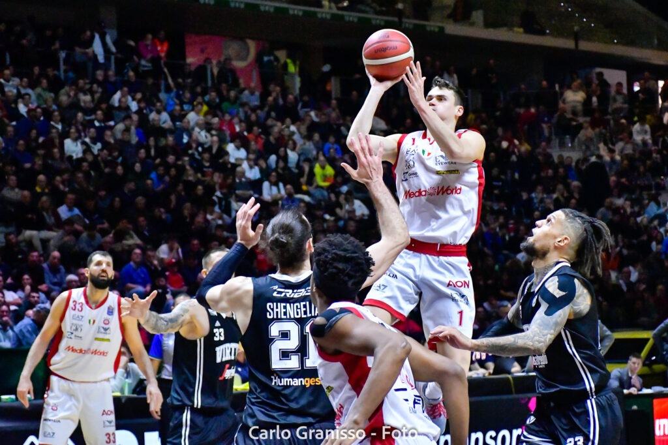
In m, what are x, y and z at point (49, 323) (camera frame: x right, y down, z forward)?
(-2.63, 0.94, 7.87)

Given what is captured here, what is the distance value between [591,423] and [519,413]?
4.38m

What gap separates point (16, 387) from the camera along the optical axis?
29.1 ft

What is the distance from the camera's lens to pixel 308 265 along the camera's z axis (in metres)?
4.57

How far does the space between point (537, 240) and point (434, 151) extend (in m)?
1.04

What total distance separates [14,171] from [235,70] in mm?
7497

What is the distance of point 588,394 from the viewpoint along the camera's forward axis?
4.92m

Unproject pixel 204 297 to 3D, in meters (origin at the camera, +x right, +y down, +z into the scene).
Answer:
(-0.68, 0.39, 4.48)

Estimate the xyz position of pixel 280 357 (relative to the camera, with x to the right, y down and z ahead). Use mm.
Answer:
(-283, 721, 4543)

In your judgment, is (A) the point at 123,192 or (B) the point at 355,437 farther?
(A) the point at 123,192

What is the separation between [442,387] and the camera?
342 centimetres

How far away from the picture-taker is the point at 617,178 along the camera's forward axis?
18.8 m

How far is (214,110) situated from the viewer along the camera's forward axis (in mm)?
16359

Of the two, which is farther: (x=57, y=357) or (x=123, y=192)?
(x=123, y=192)

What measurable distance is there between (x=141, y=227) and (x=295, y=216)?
8.84m

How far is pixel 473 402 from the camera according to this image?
8.83m

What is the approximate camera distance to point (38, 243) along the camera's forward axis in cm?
1202

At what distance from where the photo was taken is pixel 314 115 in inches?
716

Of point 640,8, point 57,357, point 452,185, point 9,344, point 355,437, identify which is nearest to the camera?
point 355,437

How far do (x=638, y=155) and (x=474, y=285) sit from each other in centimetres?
737

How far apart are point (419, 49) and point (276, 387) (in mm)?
19117

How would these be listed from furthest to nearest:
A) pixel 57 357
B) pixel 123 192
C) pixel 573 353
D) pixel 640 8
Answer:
pixel 640 8
pixel 123 192
pixel 57 357
pixel 573 353

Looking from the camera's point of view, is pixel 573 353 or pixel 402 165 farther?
pixel 402 165
